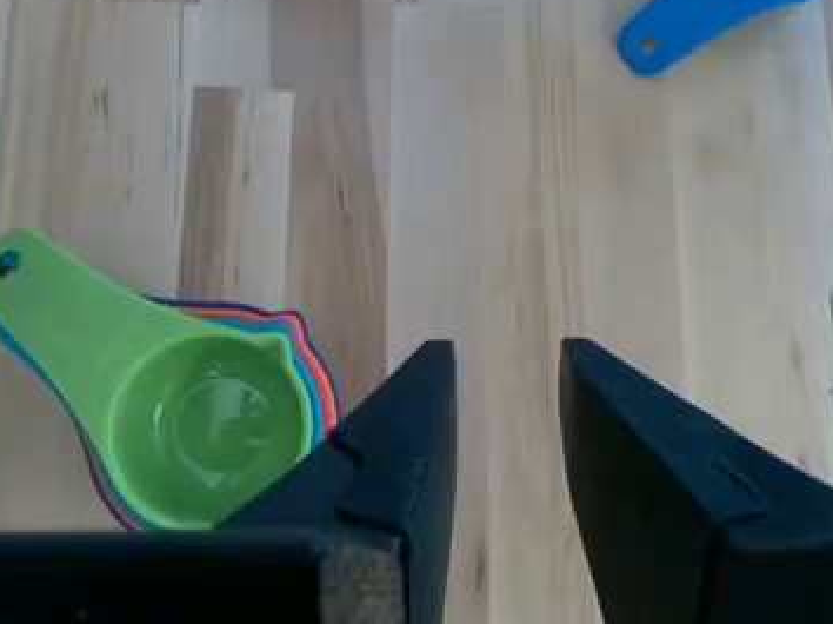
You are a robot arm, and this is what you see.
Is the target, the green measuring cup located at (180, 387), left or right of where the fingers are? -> The green measuring cup located at (180, 387) is positioned to the gripper's left.
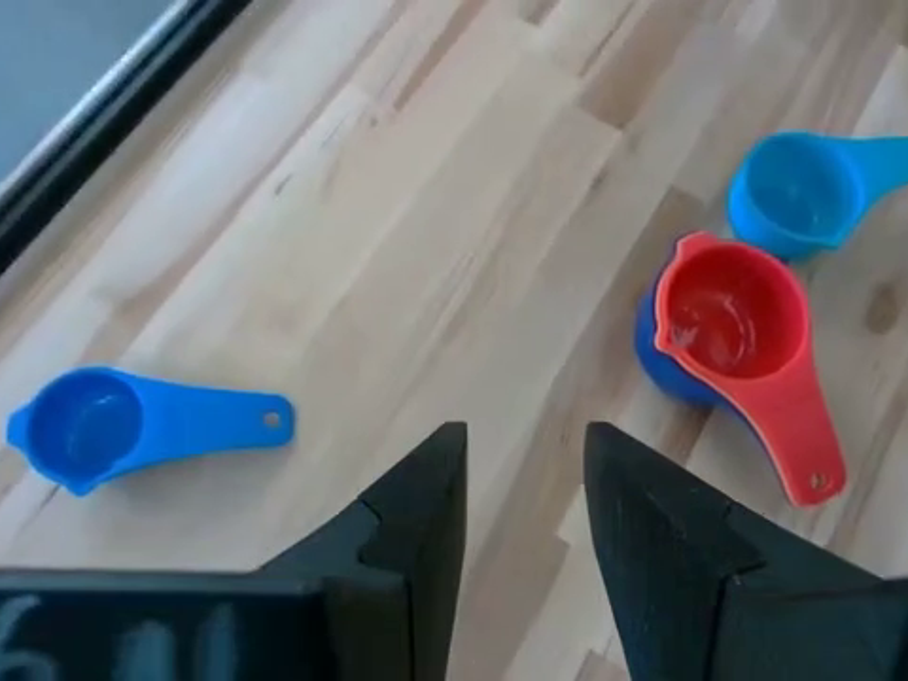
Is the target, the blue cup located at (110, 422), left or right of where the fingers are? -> The blue cup located at (110, 422) is positioned to the gripper's left.
